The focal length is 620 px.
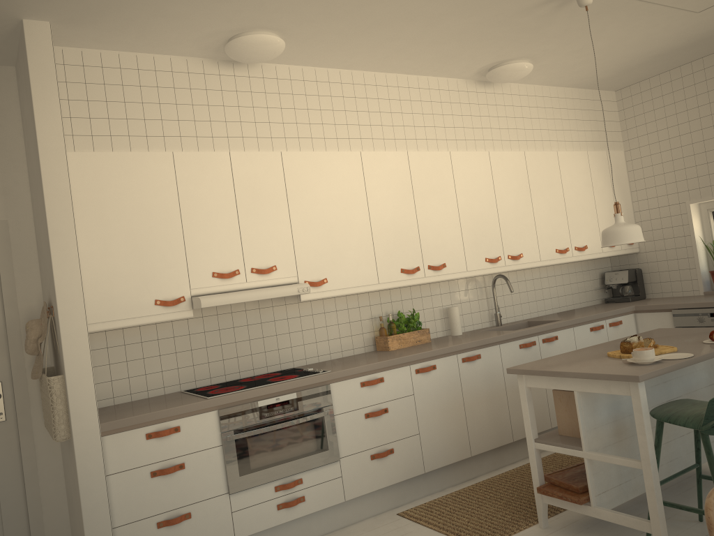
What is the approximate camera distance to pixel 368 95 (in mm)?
4326

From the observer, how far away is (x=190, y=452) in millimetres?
3208

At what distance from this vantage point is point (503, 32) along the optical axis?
13.0 feet

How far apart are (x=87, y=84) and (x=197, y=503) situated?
2.31 meters

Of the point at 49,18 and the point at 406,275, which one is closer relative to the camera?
the point at 49,18

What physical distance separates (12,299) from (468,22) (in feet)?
10.0

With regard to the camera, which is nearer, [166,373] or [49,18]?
[49,18]

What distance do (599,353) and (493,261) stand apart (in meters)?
1.46

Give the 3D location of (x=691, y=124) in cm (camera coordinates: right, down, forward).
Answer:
(284, -118, 526)

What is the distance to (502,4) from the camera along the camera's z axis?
3.54 meters

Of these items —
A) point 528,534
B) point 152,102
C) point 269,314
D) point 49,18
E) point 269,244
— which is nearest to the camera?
point 49,18

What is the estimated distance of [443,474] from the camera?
4109 mm

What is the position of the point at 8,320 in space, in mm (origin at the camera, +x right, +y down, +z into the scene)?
(-1871, 307, 3321)

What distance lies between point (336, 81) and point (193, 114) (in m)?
1.06

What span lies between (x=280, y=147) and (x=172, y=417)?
176 centimetres

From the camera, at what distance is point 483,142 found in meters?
4.86

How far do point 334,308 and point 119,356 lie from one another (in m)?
1.47

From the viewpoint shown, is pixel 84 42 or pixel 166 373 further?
pixel 166 373

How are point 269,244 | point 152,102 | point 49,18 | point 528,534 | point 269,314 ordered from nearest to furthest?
point 49,18
point 528,534
point 152,102
point 269,244
point 269,314

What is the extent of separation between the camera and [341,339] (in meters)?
4.38

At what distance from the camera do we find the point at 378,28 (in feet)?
12.0

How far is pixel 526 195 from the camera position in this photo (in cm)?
504

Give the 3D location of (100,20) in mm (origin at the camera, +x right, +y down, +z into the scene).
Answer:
(-1279, -1208, 3078)
